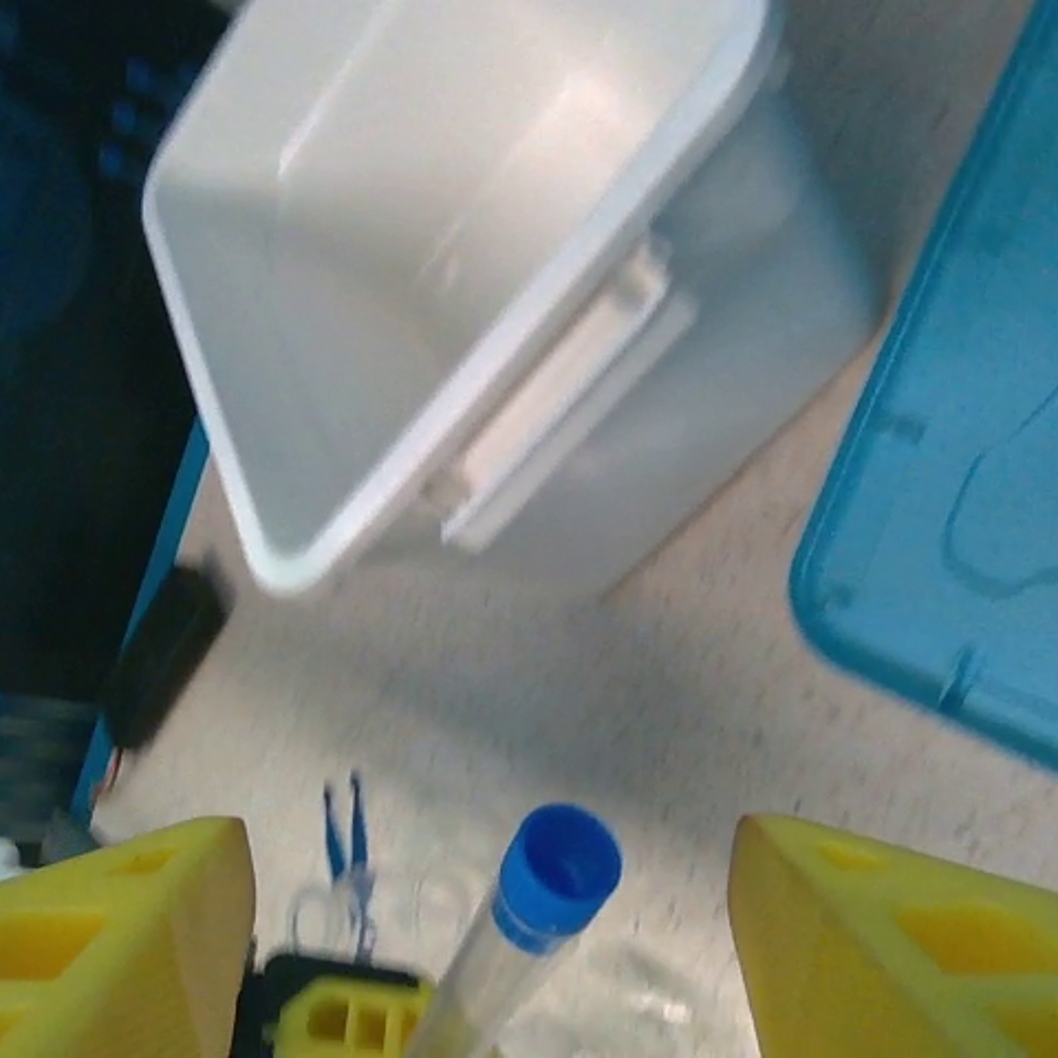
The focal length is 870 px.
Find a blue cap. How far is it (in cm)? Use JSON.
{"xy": [558, 871], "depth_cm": 11.8}
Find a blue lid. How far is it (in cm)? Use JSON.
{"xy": [986, 567], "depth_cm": 29.5}
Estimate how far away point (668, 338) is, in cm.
23.2
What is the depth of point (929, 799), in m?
0.293
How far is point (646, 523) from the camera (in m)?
0.367
